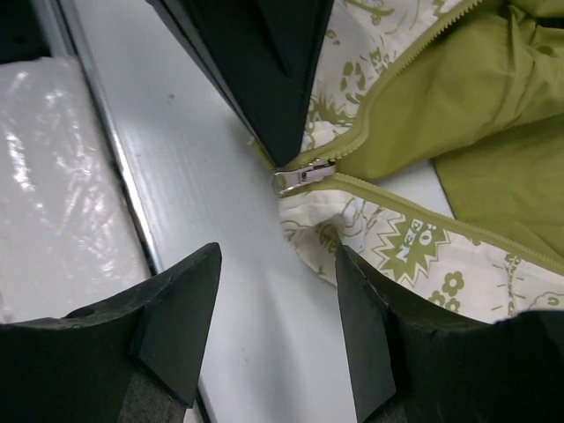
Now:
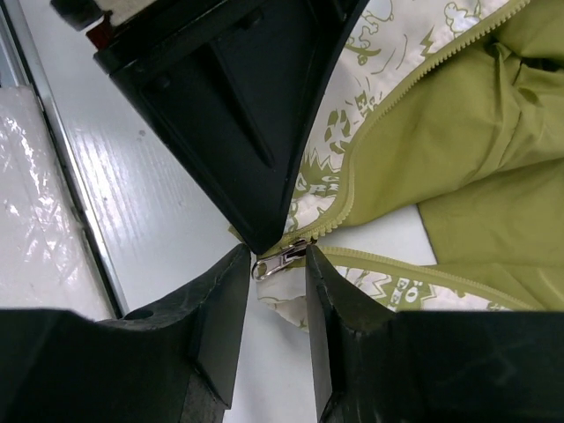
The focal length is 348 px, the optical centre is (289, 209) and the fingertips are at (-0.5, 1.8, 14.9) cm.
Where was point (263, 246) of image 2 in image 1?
[281, 156]
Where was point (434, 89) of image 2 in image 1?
[448, 50]
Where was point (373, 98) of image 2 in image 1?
[387, 55]
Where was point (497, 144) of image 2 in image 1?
[511, 93]
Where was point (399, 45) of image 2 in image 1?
[411, 5]
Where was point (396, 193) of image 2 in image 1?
[411, 147]
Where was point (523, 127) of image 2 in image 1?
[537, 75]
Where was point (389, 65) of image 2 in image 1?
[402, 25]
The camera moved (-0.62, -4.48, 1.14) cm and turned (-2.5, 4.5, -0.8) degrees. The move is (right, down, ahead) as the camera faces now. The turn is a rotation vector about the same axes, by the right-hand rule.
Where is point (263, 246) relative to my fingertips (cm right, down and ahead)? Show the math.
In image 1: (281, 156)
Lens distortion: small
Corrected for the turn = (281, 156) rotated by (2.5, -4.5, 0.8) degrees = (254, 140)
Parallax in y = 140 - 246 = -106 px
Pixels from centre = 140 - 209 = -69 px
Depth = (focal length × move down - pixels from centre × move ahead) / parallax = (348 × (-4.48) - (-69) × 1.14) / (-106) = (-1559.04 - (-78.66)) / (-106) = -1480.38 / (-106) = 14.0 cm
Right of the camera = (x - centre x) × depth / focal length = (263 - 289) × 14.0 / 348 = -1.0 cm
Down from the camera = (y - centre y) × depth / focal length = (246 - 209) × 14.0 / 348 = 1.5 cm
From the fingertips = (right, down, depth) - fingertips = (-1.0, 1.5, 14.0) - (-0.5, 1.8, 14.9) = (-0.5, -0.3, -0.9) cm
Between the fingers? yes
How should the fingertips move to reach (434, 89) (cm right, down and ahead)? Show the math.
In image 1: (448, 50)
Lens distortion: small
Corrected for the turn = (448, 50) rotated by (2.5, -4.5, 0.8) degrees = (421, 39)
Parallax in y = 39 - 89 = -50 px
Pixels from centre = 39 - 209 = -170 px
Depth = (focal length × move down - pixels from centre × move ahead) / parallax = (348 × (-4.48) - (-170) × 1.14) / (-50) = (-1559.04 - (-193.8)) / (-50) = -1365.24 / (-50) = 27.3 cm
Right of the camera ≈ 11.6 cm
Down from the camera ≈ -9.6 cm
From the fingertips = (right, down, depth) - fingertips = (11.6, -9.6, 27.3) - (-0.5, 1.8, 14.9) = (12.1, -11.4, 12.4) cm
Between the fingers? no
